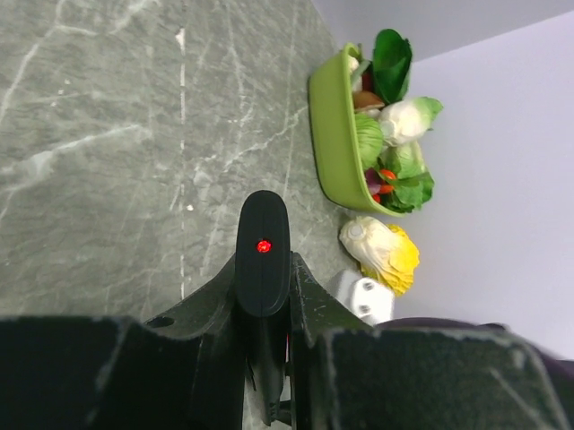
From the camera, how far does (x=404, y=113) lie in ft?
1.900

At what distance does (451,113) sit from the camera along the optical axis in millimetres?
812

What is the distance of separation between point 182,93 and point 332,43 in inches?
21.10

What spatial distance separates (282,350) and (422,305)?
75.1 centimetres

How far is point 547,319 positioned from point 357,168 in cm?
50.7

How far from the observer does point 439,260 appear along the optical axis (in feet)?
2.545

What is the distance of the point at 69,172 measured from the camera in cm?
22.0

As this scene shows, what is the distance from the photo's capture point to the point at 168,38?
31.4 centimetres

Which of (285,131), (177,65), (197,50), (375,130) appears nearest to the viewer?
(177,65)

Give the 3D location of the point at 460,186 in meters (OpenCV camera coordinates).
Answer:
(0.389, -0.068, 0.778)

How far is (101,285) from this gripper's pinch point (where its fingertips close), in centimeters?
14.1

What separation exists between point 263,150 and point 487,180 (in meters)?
0.564

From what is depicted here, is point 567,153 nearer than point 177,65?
No

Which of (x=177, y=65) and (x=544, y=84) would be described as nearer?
(x=177, y=65)

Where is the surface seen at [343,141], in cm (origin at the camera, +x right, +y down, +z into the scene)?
(8.5, -11.2, 52.3)

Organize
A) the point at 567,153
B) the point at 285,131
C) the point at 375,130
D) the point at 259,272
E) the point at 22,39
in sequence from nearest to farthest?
the point at 259,272
the point at 22,39
the point at 285,131
the point at 375,130
the point at 567,153

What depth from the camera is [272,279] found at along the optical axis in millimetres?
93

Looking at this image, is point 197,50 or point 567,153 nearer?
point 197,50

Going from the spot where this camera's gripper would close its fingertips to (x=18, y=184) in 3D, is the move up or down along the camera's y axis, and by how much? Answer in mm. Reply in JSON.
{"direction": "up", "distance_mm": 36}

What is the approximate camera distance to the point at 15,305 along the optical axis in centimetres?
18.4

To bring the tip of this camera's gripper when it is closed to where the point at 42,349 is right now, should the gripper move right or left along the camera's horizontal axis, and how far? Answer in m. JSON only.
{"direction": "left", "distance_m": 0.017}

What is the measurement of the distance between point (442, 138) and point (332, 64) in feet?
1.296

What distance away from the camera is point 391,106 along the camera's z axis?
58.4 centimetres

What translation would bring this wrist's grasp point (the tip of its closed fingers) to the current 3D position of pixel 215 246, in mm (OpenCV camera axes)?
(-60, 10, 180)

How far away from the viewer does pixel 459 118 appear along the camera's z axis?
80.1 cm

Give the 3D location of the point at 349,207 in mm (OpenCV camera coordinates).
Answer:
(112, -18, 621)

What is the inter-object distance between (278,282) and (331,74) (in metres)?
0.521
